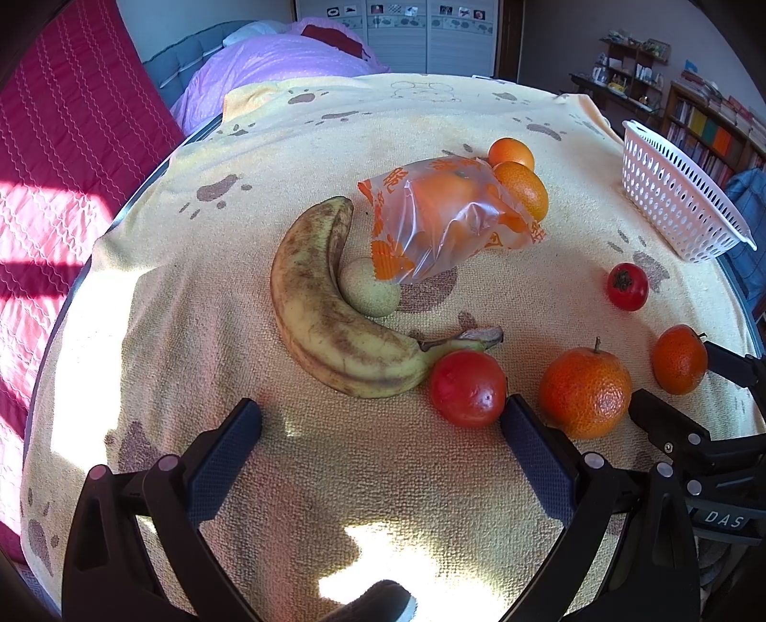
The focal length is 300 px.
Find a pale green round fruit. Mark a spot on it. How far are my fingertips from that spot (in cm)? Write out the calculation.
Where the fingertips would meet: at (379, 392), depth: about 13.1 cm
Pale green round fruit: at (370, 288), depth: about 12.3 cm
Ahead = object depth - fingertip depth = 12.3 - 13.1 = -0.8 cm
Right of the fingertips: about -0.4 cm
Down from the fingertips: about -4.6 cm
Straight-line distance = sqrt(ahead^2 + right^2 + down^2) = sqrt((-0.8)^2 + (-0.4)^2 + (-4.6)^2) = 4.7 cm
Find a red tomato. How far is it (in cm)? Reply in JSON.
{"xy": [468, 389], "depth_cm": 9.6}
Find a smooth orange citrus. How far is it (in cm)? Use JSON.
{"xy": [522, 189], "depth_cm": 15.0}
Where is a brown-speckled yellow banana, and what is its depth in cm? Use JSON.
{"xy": [326, 306], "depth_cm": 11.3}
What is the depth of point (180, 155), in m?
0.255
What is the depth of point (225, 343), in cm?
12.9
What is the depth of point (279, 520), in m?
0.086
